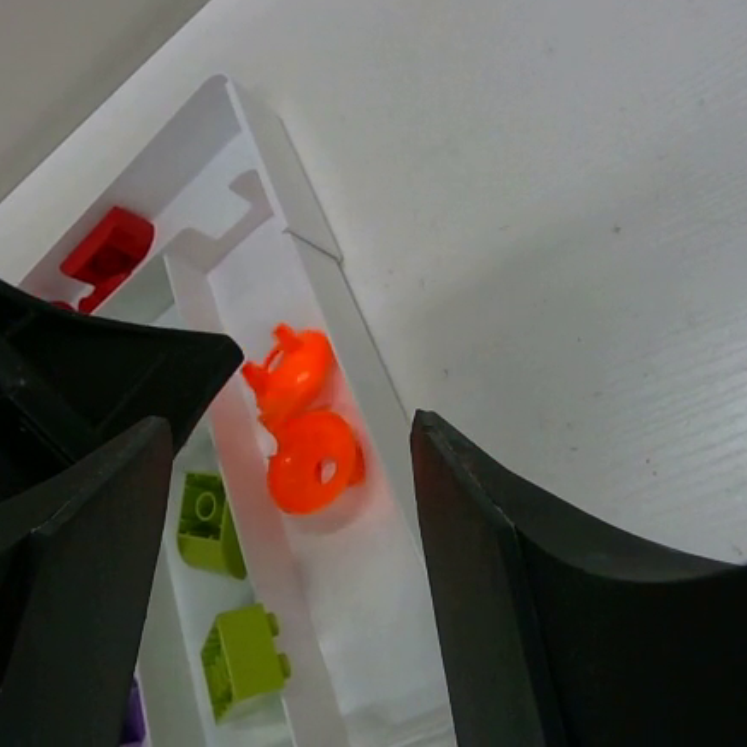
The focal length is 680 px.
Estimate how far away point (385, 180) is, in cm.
33.8
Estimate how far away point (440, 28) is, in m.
0.34
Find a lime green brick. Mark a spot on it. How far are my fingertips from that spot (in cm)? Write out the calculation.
Where the fingertips would meet: at (290, 429), depth: about 14.9 cm
Lime green brick: at (245, 665), depth: about 24.7 cm
Ahead = object depth - fingertip depth = 24.7 - 14.9 = 9.8 cm
Right of the fingertips: about -2.0 cm
Down from the fingertips: about 10.0 cm
Straight-line distance = sqrt(ahead^2 + right^2 + down^2) = sqrt(9.8^2 + (-2.0)^2 + 10.0^2) = 14.1 cm
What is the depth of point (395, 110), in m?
0.35
